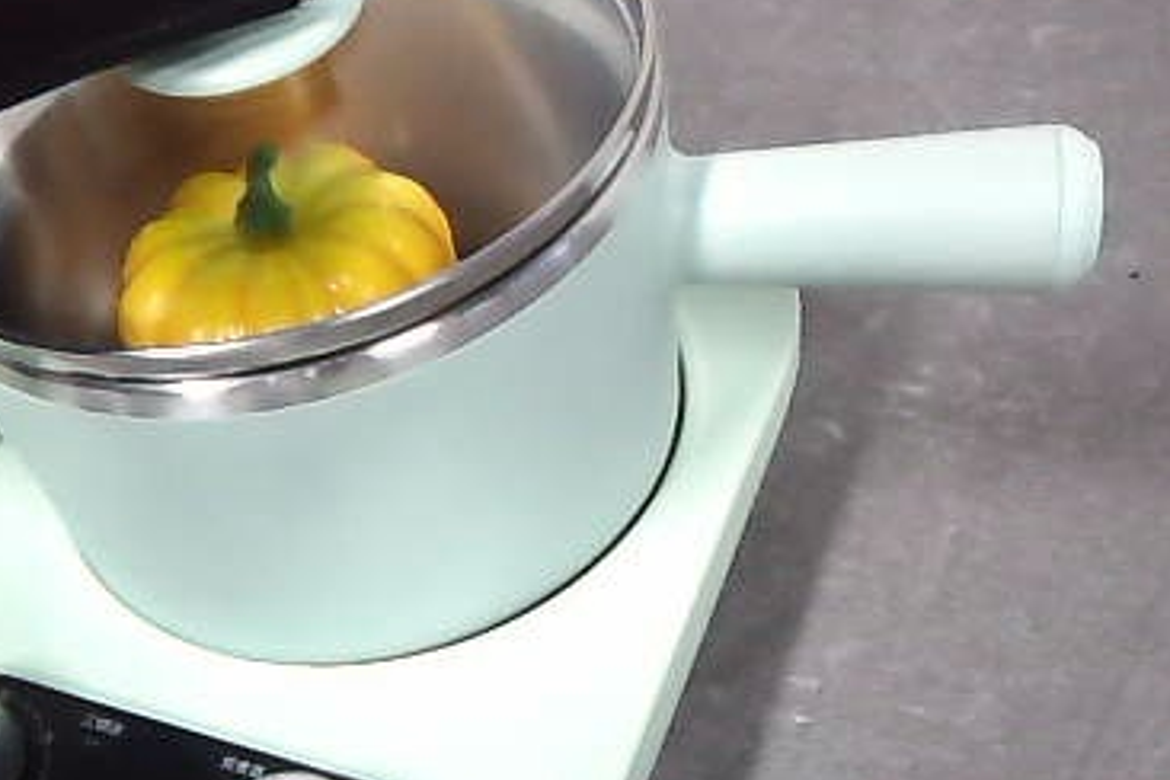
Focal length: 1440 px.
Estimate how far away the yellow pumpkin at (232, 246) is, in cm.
32.3
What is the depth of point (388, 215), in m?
0.318
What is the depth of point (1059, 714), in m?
0.341
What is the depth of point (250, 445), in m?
0.256
